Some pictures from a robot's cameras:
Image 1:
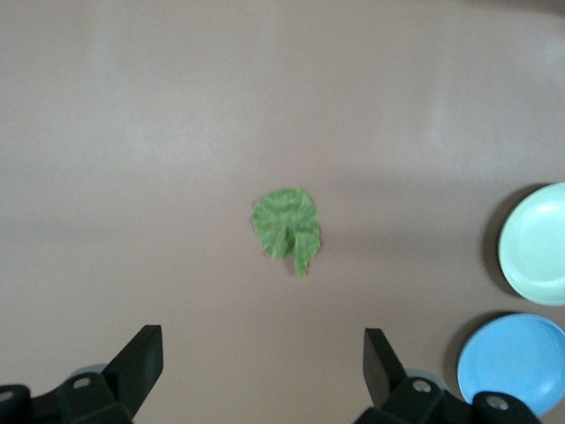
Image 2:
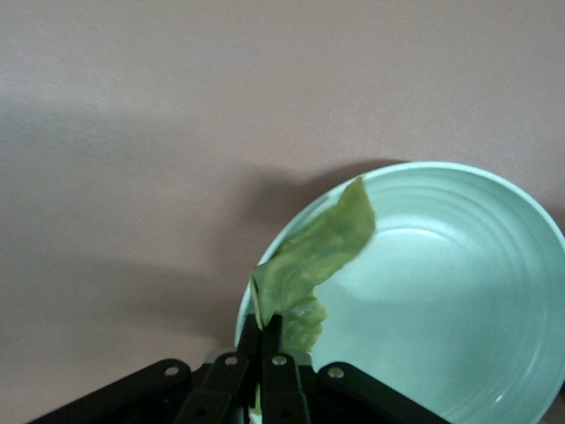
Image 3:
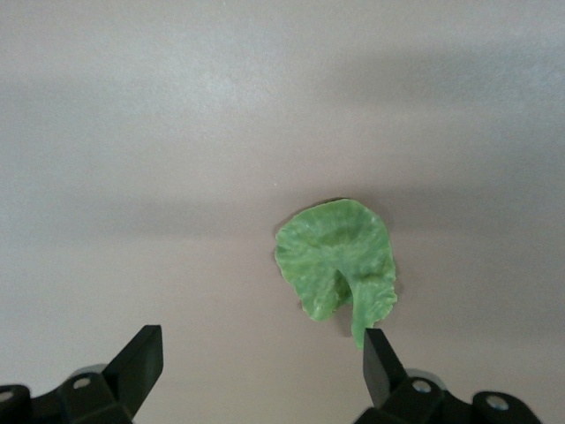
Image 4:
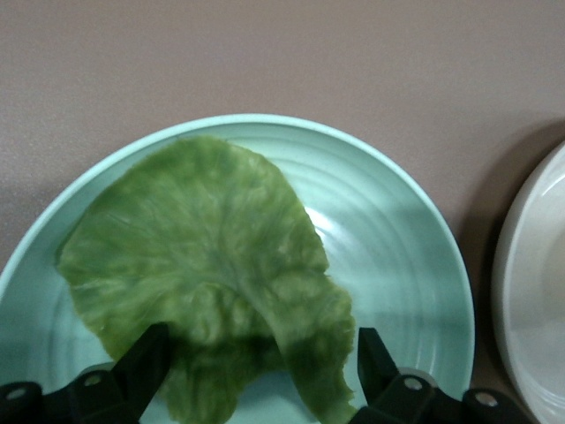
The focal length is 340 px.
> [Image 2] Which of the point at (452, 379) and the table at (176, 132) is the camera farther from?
The point at (452, 379).
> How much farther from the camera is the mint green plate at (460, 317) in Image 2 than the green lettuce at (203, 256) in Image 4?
6.3 centimetres.
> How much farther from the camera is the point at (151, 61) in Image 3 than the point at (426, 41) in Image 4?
8.7 centimetres.
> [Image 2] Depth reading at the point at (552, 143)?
20.1 centimetres.
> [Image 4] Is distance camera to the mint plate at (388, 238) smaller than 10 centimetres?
No.
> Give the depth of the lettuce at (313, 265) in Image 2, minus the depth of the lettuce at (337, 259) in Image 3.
-13.5 centimetres.
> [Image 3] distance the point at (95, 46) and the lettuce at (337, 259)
26.0 centimetres.
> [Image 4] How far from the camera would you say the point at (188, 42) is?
14.9 centimetres.
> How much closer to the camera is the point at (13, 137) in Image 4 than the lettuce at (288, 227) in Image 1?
40.7 centimetres.
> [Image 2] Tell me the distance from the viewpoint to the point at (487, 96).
19.2 centimetres.
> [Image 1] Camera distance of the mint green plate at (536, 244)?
55.0 centimetres.
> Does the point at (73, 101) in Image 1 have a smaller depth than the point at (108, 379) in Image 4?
No.
